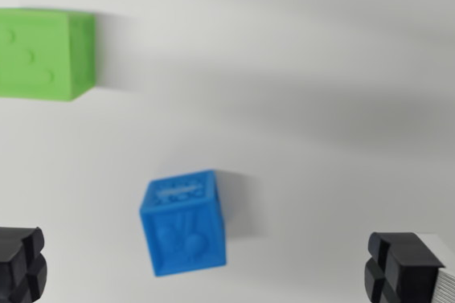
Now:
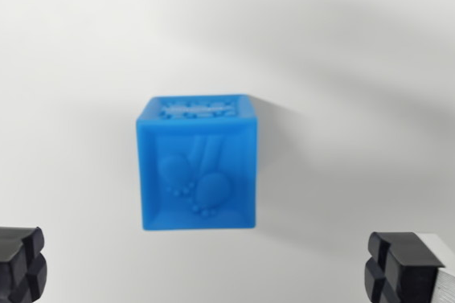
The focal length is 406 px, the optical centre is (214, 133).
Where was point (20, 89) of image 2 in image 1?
[61, 190]
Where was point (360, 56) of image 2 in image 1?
[285, 132]
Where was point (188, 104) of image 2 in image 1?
[173, 185]
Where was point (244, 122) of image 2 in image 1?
[208, 201]
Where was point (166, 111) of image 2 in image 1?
[158, 195]
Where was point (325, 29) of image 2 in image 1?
[257, 119]
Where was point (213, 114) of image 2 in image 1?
[188, 195]
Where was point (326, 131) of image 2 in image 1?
[273, 184]
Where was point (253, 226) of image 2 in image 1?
[225, 263]
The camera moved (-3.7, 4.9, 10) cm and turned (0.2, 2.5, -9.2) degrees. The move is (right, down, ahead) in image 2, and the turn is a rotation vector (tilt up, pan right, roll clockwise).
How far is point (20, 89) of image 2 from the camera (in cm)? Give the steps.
Match in image 1: (61, 190)
Lens distortion: small
Without the rotation = (61, 190) rotated by (-0.2, -2.5, 9.2) degrees = (33, 165)
Shift in y = 165 − 89 = 76 px
Pixels from centre = 165 − 133 = 32 px
Depth = (focal length × move down − pixels from centre × move ahead) ÷ shift = (406 × 4.9 − 32 × 10) ÷ 76 = (1989.4 − 320) ÷ 76 = 1669.4 ÷ 76 = 22.0 cm
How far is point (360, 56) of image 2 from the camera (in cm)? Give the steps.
Match in image 1: (285, 132)
Lens distortion: small
Without the rotation = (285, 132) rotated by (-0.2, -2.5, 9.2) degrees = (266, 143)
Shift in x = 266 − 360 = -94 px
Pixels from centre = 266 − 214 = 52 px
Depth = (focal length × move right − pixels from centre × move ahead) ÷ shift = (406 × (-3.7) − 52 × 10) ÷ (-94) = (-1502.2 − 520) ÷ (-94) = -2022.2 ÷ (-94) = 21.5 cm
